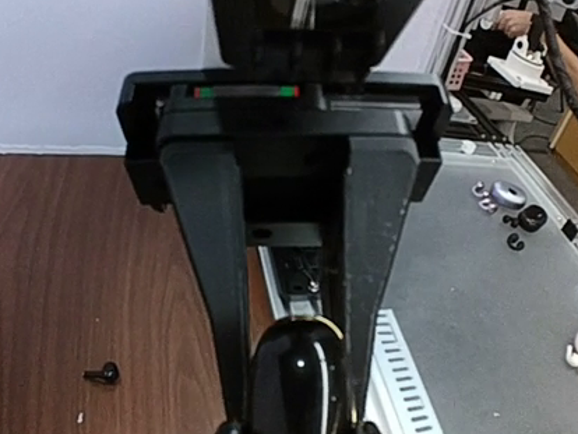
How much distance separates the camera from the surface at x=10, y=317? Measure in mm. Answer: 384
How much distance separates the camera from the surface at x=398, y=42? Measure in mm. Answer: 640
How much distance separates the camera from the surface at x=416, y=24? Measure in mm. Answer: 624
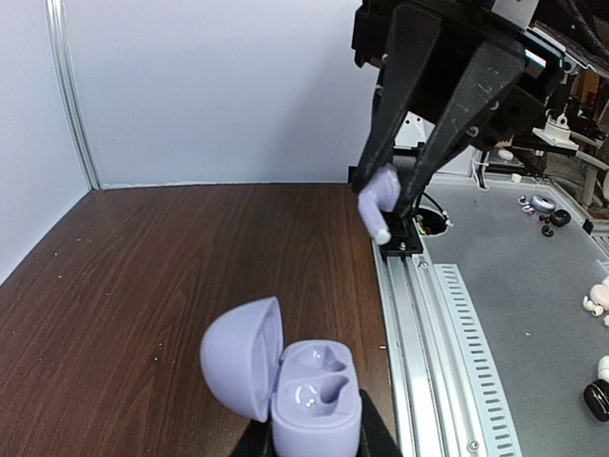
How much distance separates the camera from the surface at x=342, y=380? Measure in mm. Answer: 77
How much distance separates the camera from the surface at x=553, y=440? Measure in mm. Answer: 228
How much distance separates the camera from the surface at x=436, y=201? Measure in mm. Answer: 619
